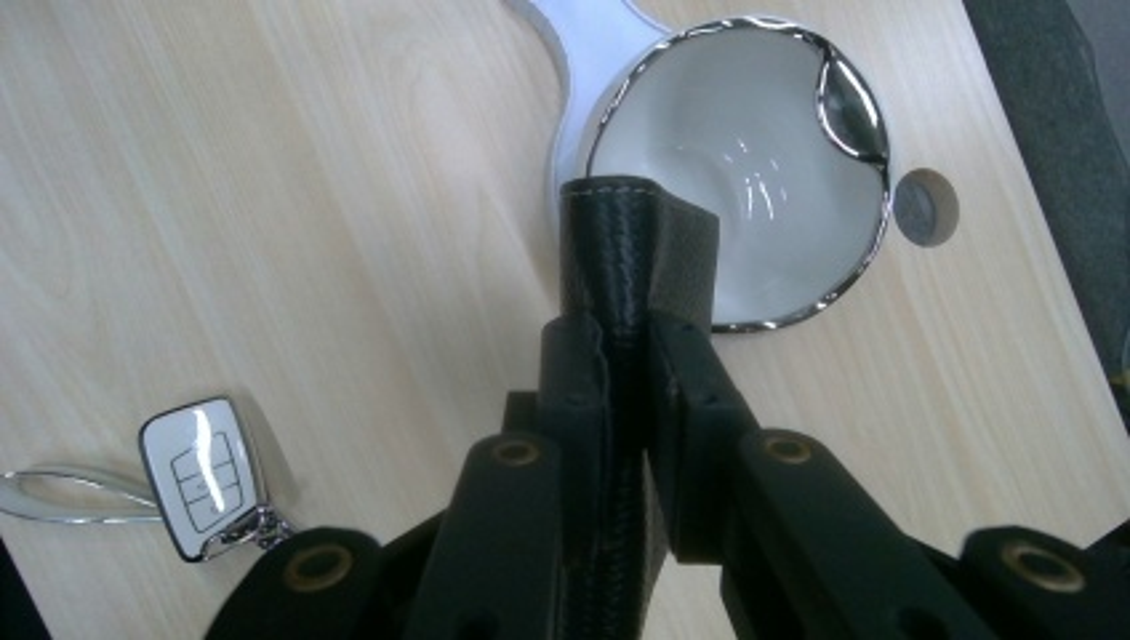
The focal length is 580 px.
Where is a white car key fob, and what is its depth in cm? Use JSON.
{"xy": [198, 446], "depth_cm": 25.2}
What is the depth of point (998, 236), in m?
0.373
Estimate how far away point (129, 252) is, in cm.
27.0
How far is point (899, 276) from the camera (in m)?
0.356
